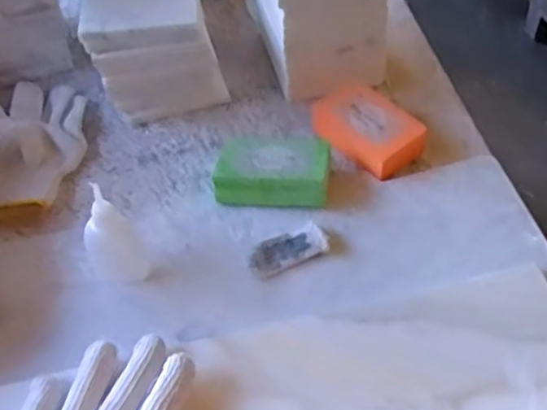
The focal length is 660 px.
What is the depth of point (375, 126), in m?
0.574
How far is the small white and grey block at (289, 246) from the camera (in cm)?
51.7
